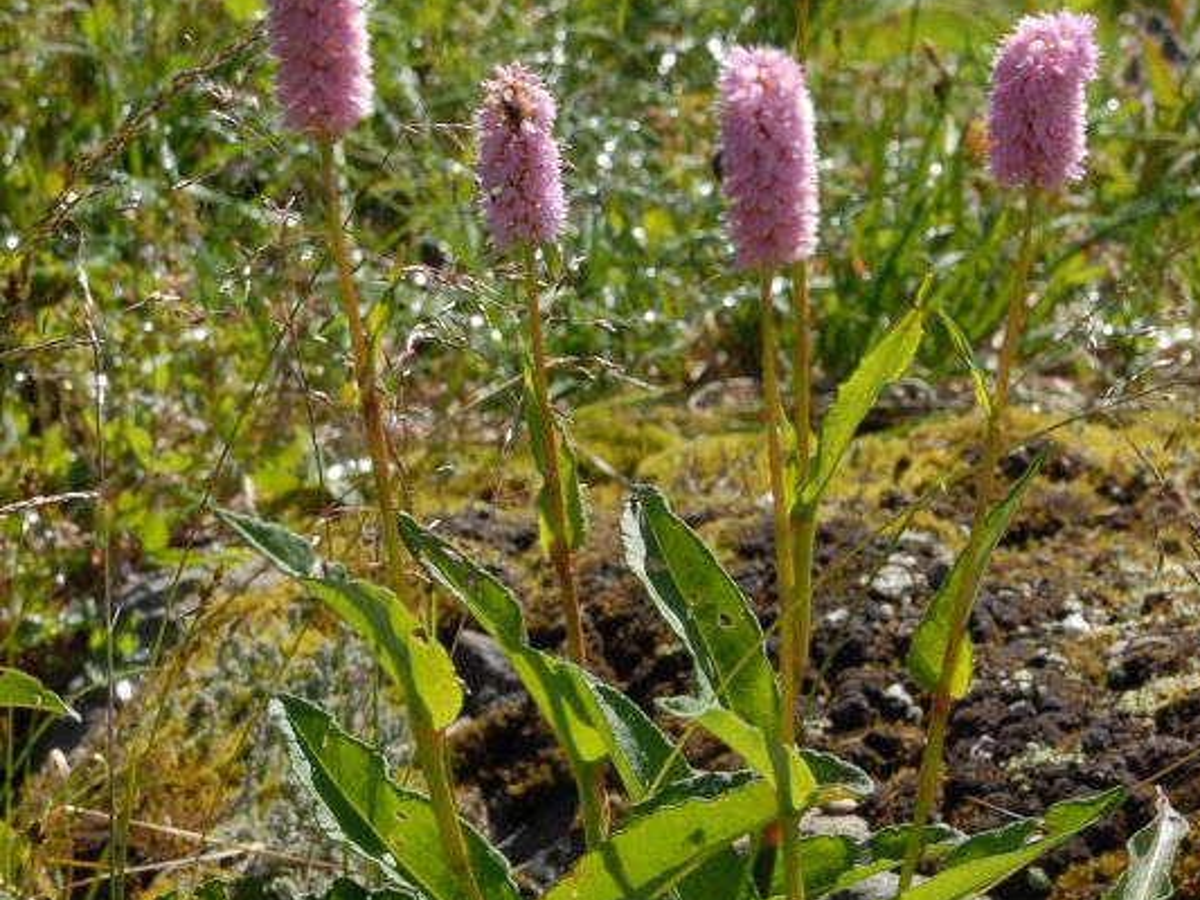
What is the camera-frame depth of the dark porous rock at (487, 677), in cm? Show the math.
Edge pixels: (461, 628), (496, 703)
Real span across the line of sight: about 11.4 cm
Span in pixels = sqrt((496 - 461)^2 + (703 - 628)^2) = 83 px
Focal length: about 2310 px
Distance from the camera = focal length * real span / span in pixels = 2310 * 11.4 / 83 = 317.3 cm
